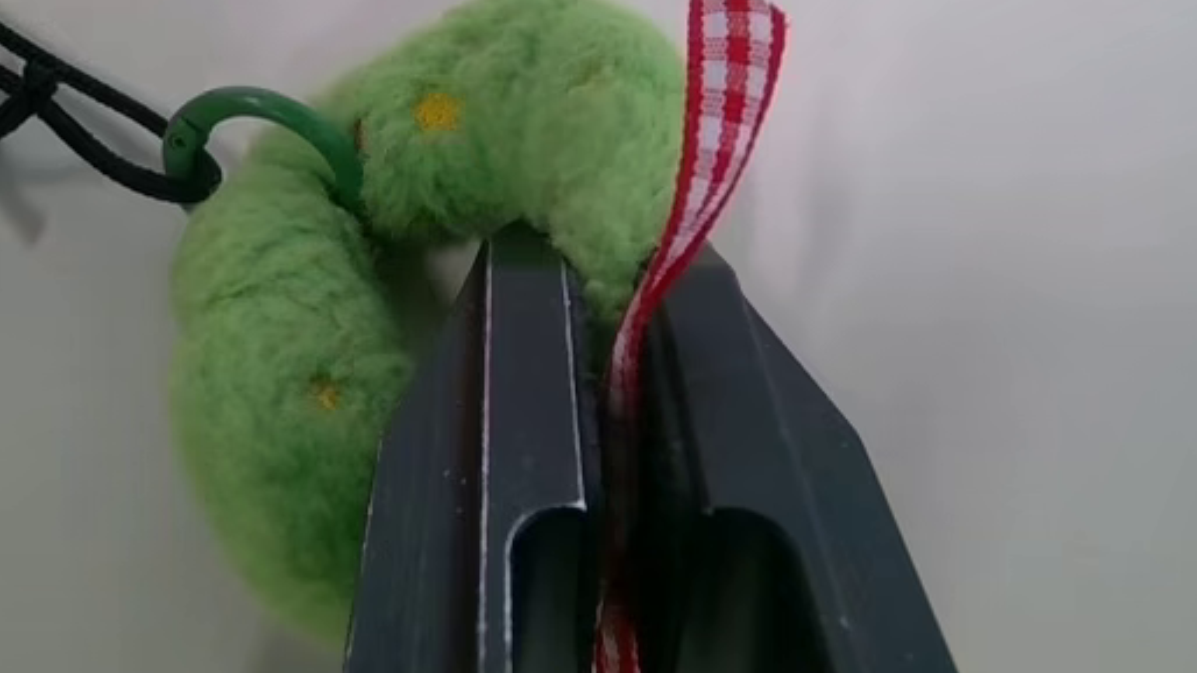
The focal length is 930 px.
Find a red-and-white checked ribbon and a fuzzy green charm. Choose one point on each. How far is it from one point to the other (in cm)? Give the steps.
Red-and-white checked ribbon: pixel (739, 31), depth ≈ 7.2 cm
Fuzzy green charm: pixel (532, 110), depth ≈ 9.0 cm
Offset across the image ≈ 1.6 cm
Depth offset = 9.0 − 7.2 = 1.8 cm
Straight-line distance = √(offset across the image² + depth offset²) = √(1.6² + 1.8²) = 2.4 cm
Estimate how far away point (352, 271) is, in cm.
9.2
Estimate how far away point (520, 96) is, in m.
0.092
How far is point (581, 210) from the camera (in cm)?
8.2
